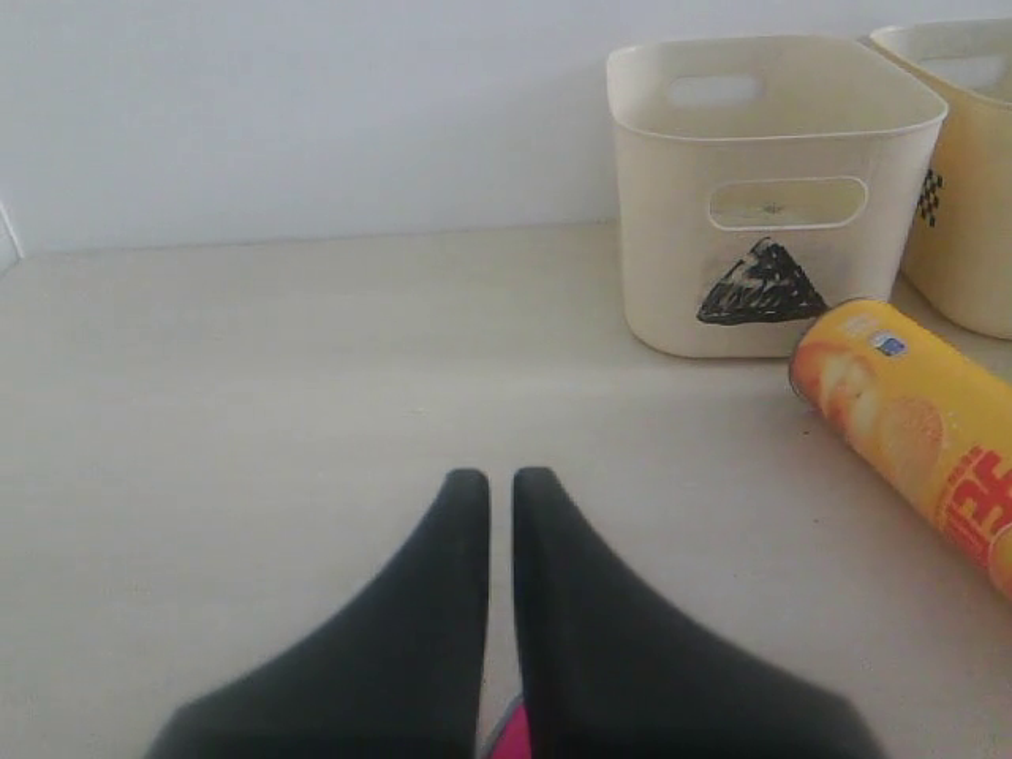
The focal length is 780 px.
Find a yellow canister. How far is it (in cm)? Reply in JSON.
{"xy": [917, 429], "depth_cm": 33.9}
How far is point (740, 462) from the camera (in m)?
0.408
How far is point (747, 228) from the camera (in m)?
0.426
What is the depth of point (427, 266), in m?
0.640
